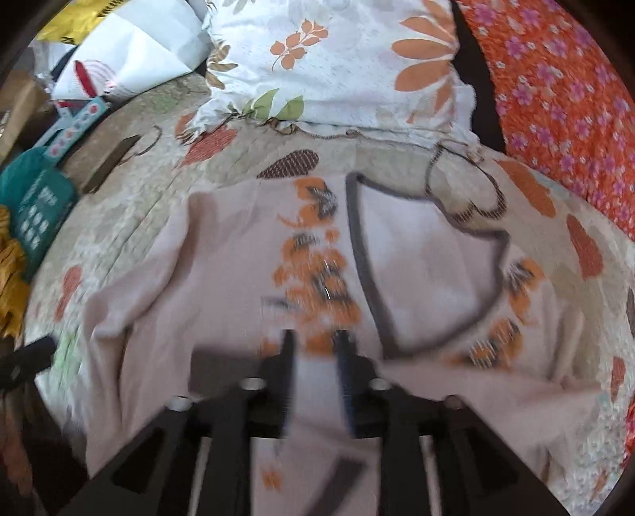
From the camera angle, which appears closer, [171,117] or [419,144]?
[419,144]

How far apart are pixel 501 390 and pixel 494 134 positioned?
346mm

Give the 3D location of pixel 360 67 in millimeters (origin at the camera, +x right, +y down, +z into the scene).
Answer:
(51, -228, 196)

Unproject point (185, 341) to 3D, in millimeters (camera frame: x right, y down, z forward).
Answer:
(-104, 55, 173)

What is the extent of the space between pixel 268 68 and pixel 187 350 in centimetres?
34.0

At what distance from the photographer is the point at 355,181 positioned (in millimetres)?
226

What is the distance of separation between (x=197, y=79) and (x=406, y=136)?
53.5cm

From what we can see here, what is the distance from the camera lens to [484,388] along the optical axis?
125mm

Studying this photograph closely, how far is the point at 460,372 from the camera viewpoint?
0.439 feet

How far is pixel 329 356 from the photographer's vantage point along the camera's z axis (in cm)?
15.5

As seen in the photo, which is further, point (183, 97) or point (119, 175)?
point (183, 97)

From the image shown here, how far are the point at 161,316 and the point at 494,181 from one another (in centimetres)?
37.3

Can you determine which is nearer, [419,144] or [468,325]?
[468,325]

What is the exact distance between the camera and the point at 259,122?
0.984ft

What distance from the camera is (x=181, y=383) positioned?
6.21 inches

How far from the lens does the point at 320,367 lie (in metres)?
0.150

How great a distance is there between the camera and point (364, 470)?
11.7cm

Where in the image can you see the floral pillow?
(337,59)
